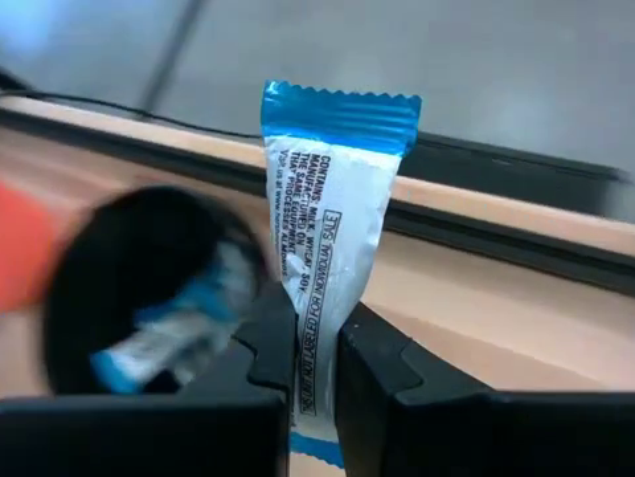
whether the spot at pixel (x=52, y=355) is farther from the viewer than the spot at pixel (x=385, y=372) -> Yep.
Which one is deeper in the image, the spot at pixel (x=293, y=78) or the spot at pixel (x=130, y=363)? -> The spot at pixel (x=293, y=78).
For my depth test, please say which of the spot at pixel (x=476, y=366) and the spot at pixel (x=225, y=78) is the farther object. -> The spot at pixel (x=225, y=78).
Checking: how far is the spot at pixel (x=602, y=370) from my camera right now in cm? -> 26.2 cm.
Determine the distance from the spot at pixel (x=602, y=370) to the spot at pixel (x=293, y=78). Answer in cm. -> 131.1 cm.
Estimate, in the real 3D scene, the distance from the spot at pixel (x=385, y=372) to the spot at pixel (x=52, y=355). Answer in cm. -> 25.1 cm.
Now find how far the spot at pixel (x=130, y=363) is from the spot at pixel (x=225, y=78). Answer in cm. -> 138.8 cm.
